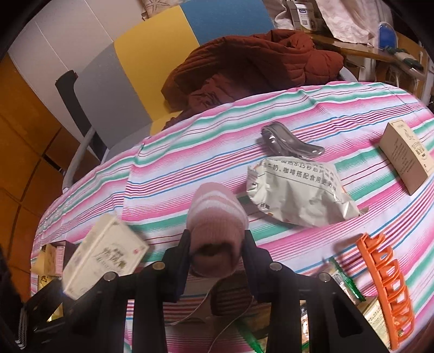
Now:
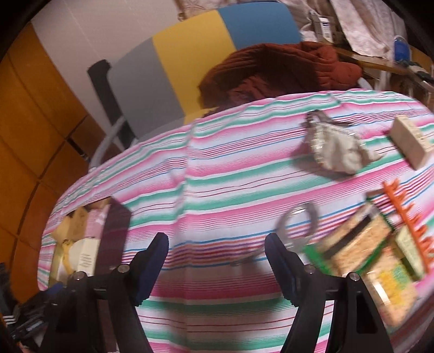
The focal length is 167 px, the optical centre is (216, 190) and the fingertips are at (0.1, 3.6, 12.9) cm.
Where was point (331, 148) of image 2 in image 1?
[282, 197]
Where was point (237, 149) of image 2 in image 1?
[176, 183]
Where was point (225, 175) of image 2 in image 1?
[159, 220]
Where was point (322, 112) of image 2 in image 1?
[282, 124]
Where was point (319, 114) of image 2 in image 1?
[276, 128]
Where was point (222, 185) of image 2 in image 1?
[154, 234]
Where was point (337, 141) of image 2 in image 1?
[291, 189]
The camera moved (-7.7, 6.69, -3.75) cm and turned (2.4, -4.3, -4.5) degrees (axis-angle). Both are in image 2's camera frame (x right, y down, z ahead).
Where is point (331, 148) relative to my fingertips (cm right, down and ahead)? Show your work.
Match in image 1: (282, 197)
Lens distortion: too large to triangulate
Estimated depth ~ 16.4 cm
Right of the camera ~ 14.2 cm
Down from the camera ~ -5.2 cm
From the fingertips = (right, down, depth) - fingertips = (14.2, -5.2, 16.4) - (0.1, 3.6, 12.9) = (14.1, -8.8, 3.5) cm
Is that point where the fingertips would close? no
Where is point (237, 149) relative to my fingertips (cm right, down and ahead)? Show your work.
Match in image 1: (176, 183)
Lens distortion: small
Corrected for the turn = (176, 183) rotated by (-2.4, 4.3, 4.5) degrees = (189, 187)
Parallax in x = 189 - 237 = -48 px
Pixels from centre = 189 - 216 = -27 px
Depth = (focal length * move right - pixels from centre * move ahead) / parallax = (167 * (-7.7) - (-27) * (-3.75)) / (-48) = (-1285.9 - 101.25) / (-48) = -1387.15 / (-48) = 28.9 cm
Right of the camera ~ 3.8 cm
Down from the camera ~ -7.3 cm
From the fingertips = (right, down, depth) - fingertips = (3.8, -7.3, 28.9) - (0.1, 3.6, 12.9) = (3.7, -10.9, 16.0) cm
Is that point where the fingertips would close? no
